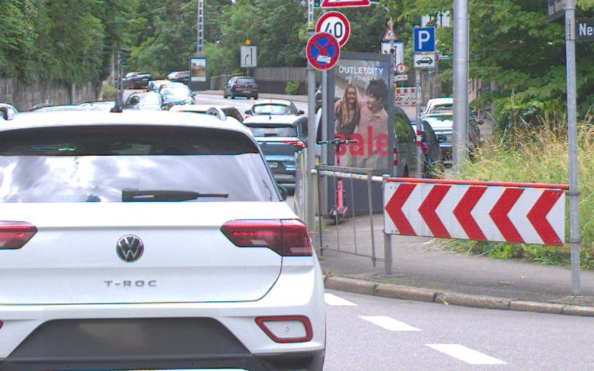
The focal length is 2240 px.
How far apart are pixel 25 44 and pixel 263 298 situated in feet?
218

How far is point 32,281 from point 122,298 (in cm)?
35

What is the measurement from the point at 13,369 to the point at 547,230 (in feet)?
39.1

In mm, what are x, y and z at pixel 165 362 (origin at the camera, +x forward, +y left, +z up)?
(8869, 514, -689)

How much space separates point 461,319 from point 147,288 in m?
9.71

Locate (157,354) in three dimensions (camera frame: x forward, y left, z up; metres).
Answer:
(8.79, 0.54, -0.65)

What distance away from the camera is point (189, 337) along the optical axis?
346 inches

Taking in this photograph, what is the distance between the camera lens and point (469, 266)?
2226 cm

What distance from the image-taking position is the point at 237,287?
8892 mm

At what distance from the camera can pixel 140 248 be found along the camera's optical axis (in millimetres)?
8822

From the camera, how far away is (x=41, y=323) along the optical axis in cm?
881

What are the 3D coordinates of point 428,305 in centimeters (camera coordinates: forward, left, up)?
(2009, -118, -107)

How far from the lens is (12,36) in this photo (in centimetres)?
6964

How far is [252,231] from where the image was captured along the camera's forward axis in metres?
8.95

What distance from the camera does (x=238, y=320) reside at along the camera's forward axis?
889 cm

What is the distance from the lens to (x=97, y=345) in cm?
881

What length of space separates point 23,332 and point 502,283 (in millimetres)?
12487
